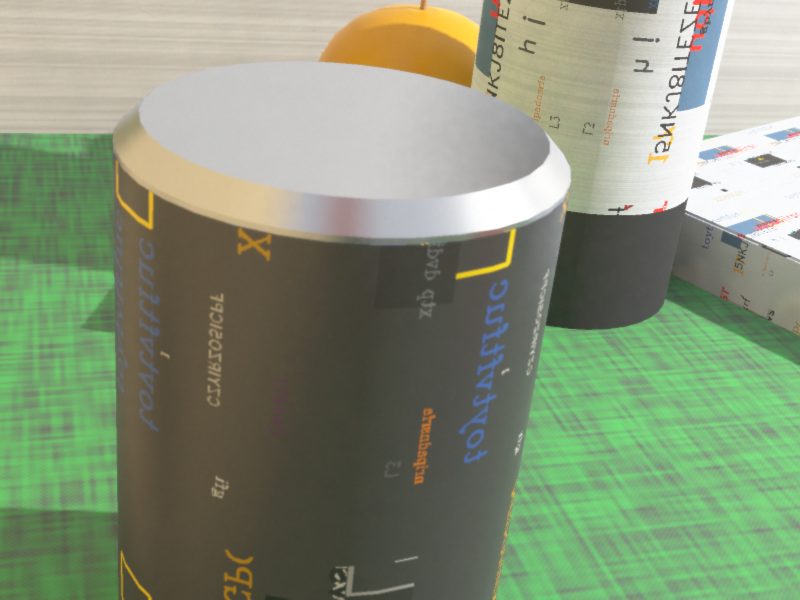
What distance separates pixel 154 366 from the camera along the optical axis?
0.177 metres

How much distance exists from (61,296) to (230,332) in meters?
0.204

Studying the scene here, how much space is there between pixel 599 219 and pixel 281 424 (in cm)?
20.2

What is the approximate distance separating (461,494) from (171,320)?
2.13 inches

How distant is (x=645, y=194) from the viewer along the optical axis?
1.150 feet

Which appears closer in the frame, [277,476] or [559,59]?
[277,476]

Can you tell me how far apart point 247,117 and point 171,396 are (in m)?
0.045

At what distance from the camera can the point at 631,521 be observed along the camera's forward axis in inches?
11.06

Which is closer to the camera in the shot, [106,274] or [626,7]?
[626,7]

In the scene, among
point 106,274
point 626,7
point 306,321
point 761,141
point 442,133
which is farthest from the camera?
point 761,141

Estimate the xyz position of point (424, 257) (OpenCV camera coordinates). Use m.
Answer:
(0.003, -0.006, 0.159)

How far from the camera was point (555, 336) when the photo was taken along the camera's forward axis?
36.2cm

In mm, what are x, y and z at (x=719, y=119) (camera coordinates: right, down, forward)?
(157, -89, 567)

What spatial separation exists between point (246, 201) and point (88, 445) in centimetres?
14.9

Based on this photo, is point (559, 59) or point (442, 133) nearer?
point (442, 133)

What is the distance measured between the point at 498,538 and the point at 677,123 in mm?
181

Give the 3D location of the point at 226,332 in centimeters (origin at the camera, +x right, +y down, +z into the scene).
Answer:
(-2.5, 0.5, 16.5)

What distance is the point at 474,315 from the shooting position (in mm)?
168

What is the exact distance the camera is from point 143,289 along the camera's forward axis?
0.173m

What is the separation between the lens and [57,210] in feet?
1.342

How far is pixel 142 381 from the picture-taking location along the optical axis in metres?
0.181

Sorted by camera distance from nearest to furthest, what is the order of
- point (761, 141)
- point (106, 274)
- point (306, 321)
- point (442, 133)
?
point (306, 321) → point (442, 133) → point (106, 274) → point (761, 141)

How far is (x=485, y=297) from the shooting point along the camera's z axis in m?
0.168
